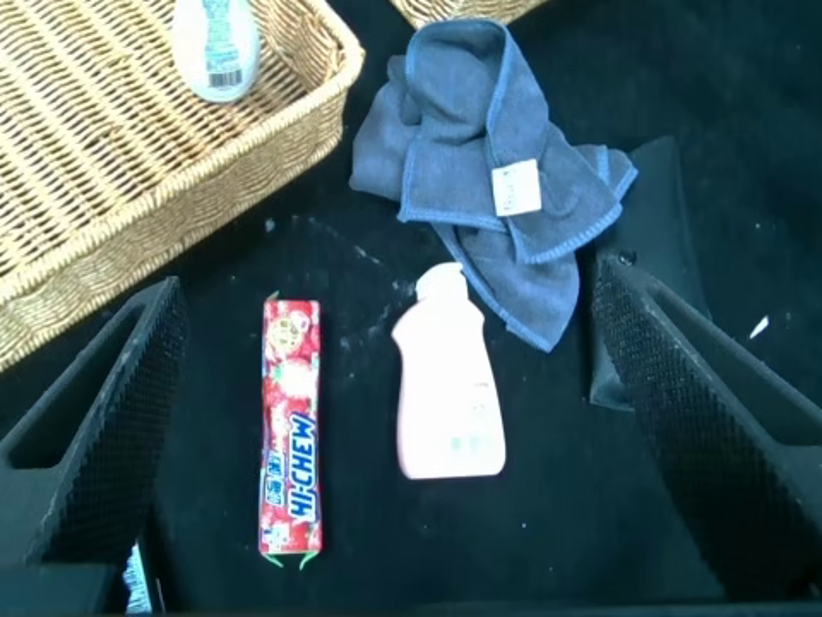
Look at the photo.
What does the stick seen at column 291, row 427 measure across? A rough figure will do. Approximately 3 cm.
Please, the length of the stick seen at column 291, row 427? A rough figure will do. Approximately 13 cm.
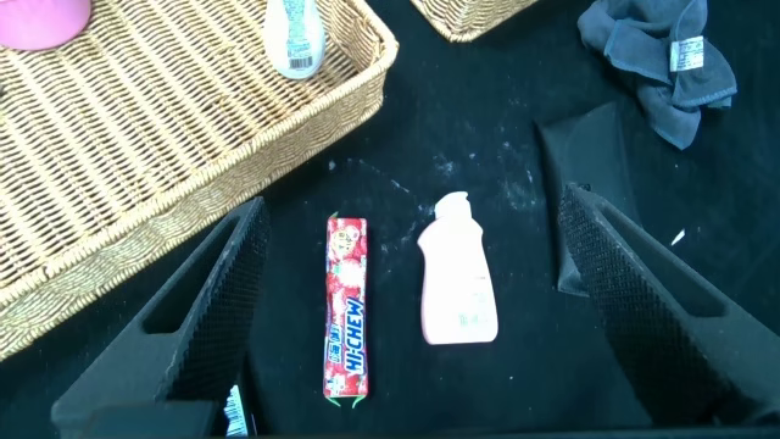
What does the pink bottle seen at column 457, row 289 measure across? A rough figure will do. Approximately 5 cm.
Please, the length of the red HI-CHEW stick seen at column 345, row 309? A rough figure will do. Approximately 12 cm.
